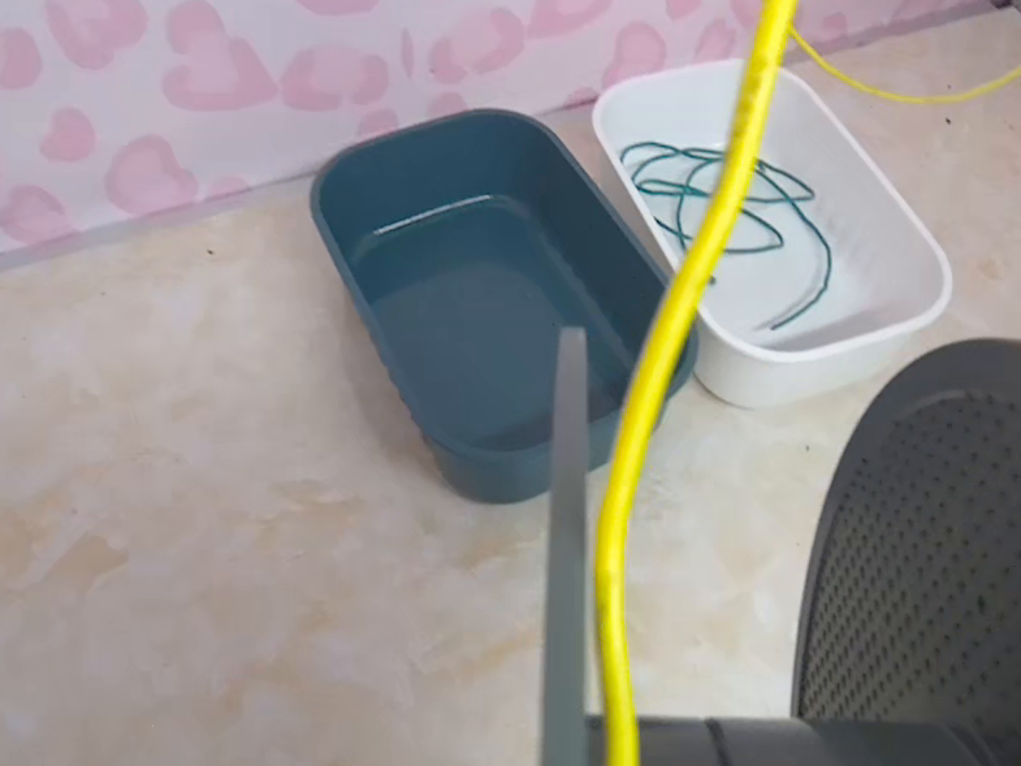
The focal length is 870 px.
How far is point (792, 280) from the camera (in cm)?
59.1
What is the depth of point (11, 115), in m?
0.54
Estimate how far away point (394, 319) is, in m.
0.55
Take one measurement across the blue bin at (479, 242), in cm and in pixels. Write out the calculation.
Actual size ≈ 16.8 cm
Edge pixels: (379, 354), (626, 230)
Size in pixels = √((626 − 379)² + (354 − 230)²) = 276 px
